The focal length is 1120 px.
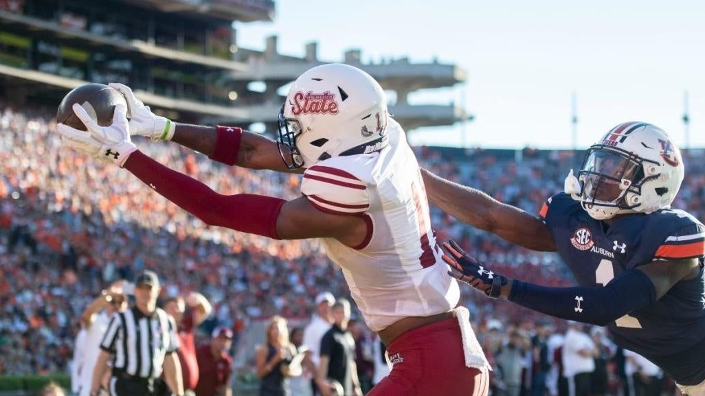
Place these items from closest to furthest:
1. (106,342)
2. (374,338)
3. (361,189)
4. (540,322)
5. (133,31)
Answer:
(361,189) → (106,342) → (374,338) → (540,322) → (133,31)

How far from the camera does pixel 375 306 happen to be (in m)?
4.34

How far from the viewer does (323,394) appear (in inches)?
434

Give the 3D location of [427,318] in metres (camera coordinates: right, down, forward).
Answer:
(0.29, 0.47, 4.33)

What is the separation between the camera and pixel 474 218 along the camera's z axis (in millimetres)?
5317

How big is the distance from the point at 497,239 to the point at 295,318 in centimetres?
1101

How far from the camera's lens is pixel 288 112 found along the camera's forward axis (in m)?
4.42

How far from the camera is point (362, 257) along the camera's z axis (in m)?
4.26

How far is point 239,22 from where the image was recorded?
42.6 meters

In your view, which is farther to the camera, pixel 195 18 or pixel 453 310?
pixel 195 18

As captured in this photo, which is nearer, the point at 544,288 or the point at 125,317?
the point at 544,288

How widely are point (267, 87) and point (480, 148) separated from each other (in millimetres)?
20084

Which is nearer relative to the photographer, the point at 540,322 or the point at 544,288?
the point at 544,288

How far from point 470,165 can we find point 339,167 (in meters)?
31.6

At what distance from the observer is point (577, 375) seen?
48.3 ft

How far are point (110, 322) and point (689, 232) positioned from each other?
19.2 feet

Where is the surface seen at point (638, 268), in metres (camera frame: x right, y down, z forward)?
(1.17, 0.29, 4.59)

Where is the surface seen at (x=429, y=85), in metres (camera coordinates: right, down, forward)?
(3.75, -5.47, 54.37)

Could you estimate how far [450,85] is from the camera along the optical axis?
5467cm

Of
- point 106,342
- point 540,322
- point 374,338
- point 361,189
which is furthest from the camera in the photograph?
point 540,322

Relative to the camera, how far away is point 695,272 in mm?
4801

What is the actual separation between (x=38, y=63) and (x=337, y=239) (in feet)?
106

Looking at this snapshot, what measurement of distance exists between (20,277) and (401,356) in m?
16.1
